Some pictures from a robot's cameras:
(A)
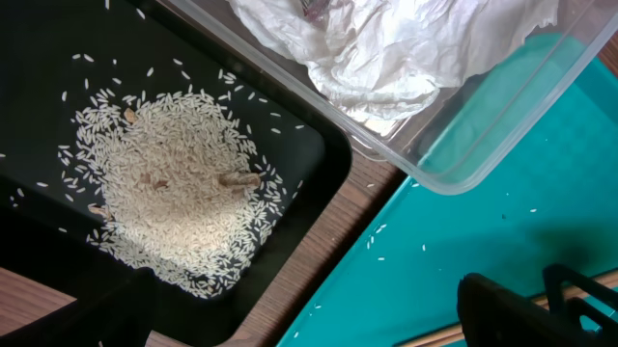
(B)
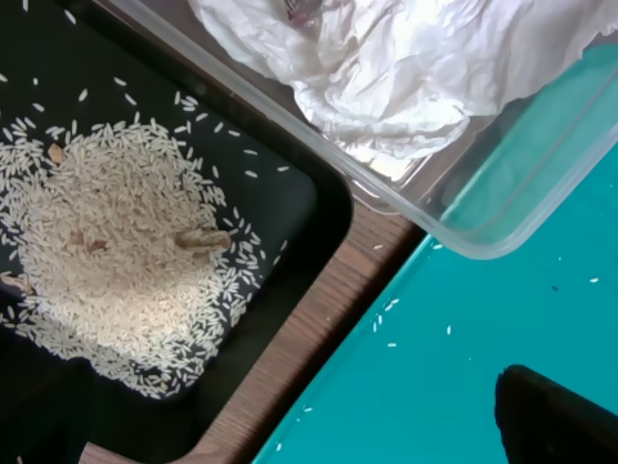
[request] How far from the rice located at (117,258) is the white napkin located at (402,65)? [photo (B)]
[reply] 178 mm
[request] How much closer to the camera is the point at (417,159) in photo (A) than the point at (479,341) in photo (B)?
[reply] 43 mm
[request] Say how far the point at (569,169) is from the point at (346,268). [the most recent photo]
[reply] 138 mm
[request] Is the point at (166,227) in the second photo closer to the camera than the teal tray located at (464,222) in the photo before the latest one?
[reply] yes
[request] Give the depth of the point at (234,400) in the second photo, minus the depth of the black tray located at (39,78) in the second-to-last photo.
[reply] 67 mm
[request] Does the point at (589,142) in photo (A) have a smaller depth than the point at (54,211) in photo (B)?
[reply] no
